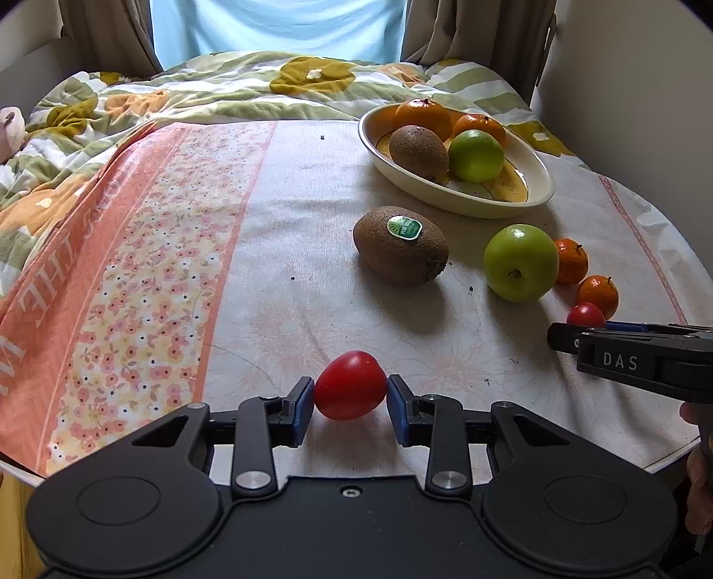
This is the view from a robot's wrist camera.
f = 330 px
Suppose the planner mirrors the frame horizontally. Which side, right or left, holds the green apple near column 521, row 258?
left
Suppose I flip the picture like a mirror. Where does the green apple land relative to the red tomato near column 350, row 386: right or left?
left
